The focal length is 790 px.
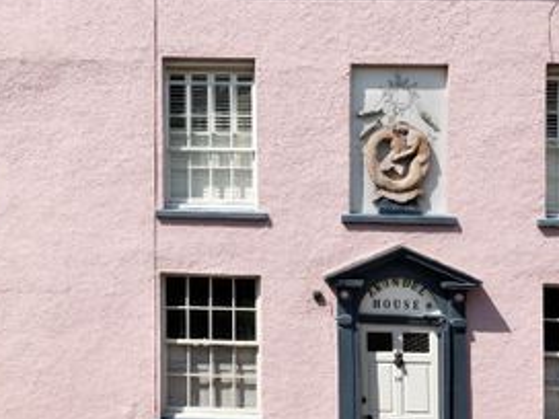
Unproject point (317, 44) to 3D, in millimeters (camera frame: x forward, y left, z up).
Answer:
(11311, -534, 2367)

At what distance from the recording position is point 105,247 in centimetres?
1120

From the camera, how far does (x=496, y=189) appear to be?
11.6 meters

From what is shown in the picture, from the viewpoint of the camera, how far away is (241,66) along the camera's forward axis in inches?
450

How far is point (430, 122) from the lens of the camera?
1165cm

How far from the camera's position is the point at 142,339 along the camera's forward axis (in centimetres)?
1130

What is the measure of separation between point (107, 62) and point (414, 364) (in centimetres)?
613

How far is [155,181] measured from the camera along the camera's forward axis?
11204mm

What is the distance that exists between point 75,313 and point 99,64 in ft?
11.8

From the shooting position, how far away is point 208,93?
37.5ft

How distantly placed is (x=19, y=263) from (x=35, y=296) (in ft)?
1.73

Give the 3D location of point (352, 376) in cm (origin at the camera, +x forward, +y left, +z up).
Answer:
(1152, -98, -232)

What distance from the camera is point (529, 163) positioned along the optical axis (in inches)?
458

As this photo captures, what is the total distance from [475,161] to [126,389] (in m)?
5.90

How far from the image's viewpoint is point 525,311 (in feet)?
38.4

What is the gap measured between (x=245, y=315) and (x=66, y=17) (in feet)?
16.5

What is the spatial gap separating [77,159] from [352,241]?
4096mm

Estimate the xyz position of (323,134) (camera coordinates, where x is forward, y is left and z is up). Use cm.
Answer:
(1138, -61, 108)
